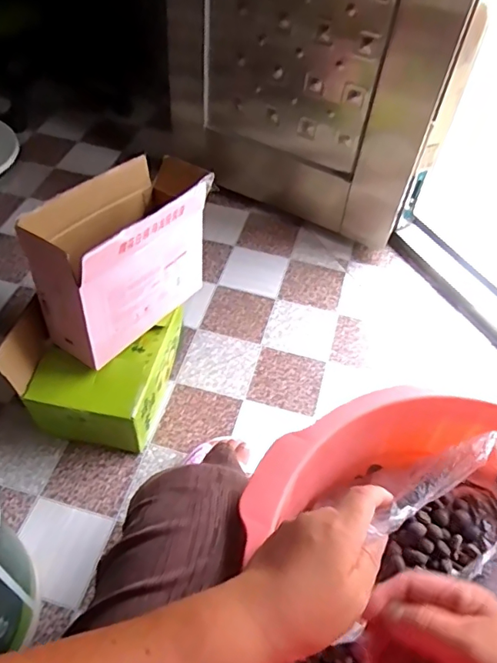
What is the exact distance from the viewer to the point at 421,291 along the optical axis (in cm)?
122.1

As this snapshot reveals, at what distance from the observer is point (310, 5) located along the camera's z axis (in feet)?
3.20

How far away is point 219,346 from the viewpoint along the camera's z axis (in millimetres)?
1086

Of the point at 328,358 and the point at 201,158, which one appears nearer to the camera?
the point at 328,358

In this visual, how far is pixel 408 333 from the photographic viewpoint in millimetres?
1137

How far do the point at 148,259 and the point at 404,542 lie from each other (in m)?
0.55

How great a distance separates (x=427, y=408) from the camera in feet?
1.62

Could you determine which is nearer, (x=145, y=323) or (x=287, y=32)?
(x=145, y=323)

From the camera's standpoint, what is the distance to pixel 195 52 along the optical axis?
1.17m

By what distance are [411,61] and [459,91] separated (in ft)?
0.52

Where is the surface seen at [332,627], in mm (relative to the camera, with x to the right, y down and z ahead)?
(50, 177, 315)

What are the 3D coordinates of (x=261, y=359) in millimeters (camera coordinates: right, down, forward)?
(27, 57, 1076)

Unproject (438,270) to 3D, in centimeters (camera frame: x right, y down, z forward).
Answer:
(45.6, -14.7, 126.3)

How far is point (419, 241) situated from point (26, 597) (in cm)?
109.2

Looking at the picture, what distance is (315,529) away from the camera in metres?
0.34

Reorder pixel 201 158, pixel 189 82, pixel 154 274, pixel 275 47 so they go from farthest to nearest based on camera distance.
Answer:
pixel 201 158 → pixel 189 82 → pixel 275 47 → pixel 154 274

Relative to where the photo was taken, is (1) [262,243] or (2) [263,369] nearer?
(2) [263,369]

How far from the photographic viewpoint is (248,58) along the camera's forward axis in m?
1.11

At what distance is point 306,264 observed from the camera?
1.25 metres

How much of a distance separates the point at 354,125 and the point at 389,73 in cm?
12.7

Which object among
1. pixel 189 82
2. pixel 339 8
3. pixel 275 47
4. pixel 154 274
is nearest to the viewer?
pixel 154 274

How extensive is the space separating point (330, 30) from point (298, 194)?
0.44 metres

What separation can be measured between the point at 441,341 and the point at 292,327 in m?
0.32
